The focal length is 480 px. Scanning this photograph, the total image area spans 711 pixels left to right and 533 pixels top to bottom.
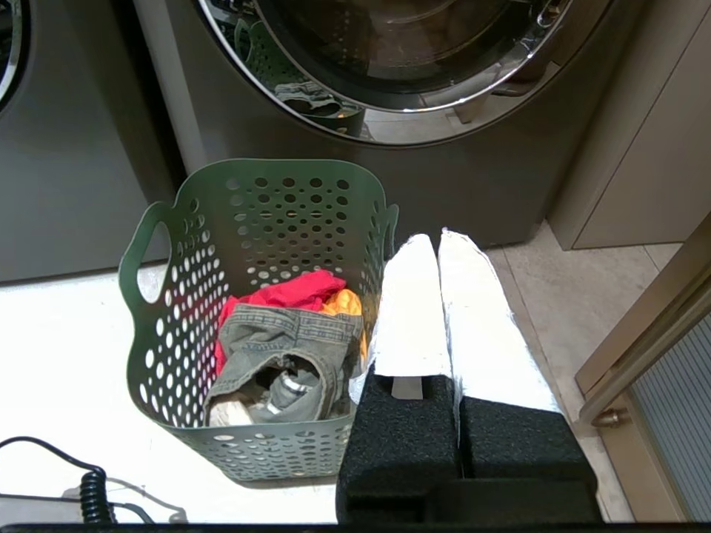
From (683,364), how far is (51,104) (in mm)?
891

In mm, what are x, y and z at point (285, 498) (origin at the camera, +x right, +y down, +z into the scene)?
(-99, 330, 692)

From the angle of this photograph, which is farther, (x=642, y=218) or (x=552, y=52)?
(x=642, y=218)

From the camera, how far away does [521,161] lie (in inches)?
31.59

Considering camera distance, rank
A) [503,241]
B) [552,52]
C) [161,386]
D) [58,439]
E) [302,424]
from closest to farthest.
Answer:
[302,424] → [161,386] → [552,52] → [58,439] → [503,241]

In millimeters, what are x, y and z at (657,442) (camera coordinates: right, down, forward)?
(423, 247, 636)

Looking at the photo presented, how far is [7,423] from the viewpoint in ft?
2.474

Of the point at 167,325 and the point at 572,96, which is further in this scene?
the point at 572,96

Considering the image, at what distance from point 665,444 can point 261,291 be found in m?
0.648

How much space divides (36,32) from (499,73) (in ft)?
1.913

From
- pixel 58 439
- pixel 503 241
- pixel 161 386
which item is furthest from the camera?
pixel 503 241

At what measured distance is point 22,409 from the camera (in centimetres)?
76.8

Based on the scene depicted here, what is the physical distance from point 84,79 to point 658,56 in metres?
0.804

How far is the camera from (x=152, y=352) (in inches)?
21.98

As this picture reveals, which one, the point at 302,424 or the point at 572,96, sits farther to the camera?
the point at 572,96

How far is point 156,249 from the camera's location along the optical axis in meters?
0.906

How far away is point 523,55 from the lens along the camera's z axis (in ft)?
2.114

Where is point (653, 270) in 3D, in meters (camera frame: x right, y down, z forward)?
(0.634, 0.008, 0.968)

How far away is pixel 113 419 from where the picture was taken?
761mm

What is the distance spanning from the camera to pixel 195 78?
25.43 inches

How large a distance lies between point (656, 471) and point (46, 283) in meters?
1.048

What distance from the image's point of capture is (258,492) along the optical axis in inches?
27.40

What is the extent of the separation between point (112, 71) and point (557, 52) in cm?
60.2
